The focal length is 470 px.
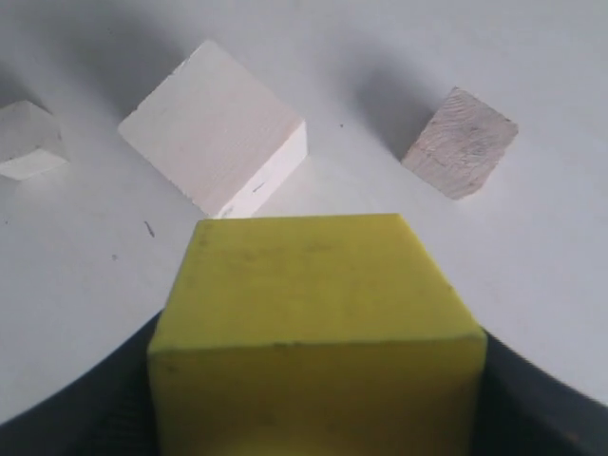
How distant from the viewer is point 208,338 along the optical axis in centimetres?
7.9

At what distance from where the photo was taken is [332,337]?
7.9 centimetres

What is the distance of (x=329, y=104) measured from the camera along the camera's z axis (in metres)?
0.36

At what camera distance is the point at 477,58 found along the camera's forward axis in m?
0.36

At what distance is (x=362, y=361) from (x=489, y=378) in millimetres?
22

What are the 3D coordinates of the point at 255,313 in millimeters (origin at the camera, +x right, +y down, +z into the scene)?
(-9, 19, 86)

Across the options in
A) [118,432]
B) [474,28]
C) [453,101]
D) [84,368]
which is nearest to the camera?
[118,432]

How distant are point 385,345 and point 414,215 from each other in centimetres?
27.7

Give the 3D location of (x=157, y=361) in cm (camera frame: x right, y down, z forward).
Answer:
(-2.4, 2.5, 7.7)

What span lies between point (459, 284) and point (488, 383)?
0.27 meters

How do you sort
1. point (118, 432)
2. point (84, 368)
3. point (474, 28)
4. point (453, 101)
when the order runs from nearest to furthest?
point (118, 432), point (453, 101), point (84, 368), point (474, 28)

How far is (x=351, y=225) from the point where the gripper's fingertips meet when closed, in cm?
3.2

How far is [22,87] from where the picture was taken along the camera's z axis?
0.37 m

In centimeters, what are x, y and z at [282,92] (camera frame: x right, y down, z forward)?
(-1.5, -9.1, 36.4)

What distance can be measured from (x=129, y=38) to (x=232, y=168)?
0.18 m

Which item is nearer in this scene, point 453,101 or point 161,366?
point 161,366

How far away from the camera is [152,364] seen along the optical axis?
7.8 centimetres

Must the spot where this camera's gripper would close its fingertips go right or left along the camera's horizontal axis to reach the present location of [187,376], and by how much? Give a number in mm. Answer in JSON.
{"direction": "left", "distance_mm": 21}

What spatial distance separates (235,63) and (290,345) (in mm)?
234

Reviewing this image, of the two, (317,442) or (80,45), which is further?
(80,45)

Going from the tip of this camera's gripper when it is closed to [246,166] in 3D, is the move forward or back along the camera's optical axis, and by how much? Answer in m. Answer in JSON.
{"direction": "forward", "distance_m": 0.151}

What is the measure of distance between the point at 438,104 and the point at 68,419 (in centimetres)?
34.1

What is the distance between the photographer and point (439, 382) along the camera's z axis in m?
0.08

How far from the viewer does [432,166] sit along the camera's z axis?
0.32 metres

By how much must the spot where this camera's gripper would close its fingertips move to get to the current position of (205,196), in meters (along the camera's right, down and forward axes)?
(-0.057, -0.041, 0.148)

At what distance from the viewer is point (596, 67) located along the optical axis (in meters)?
0.36

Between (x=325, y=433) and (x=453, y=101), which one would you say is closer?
(x=325, y=433)
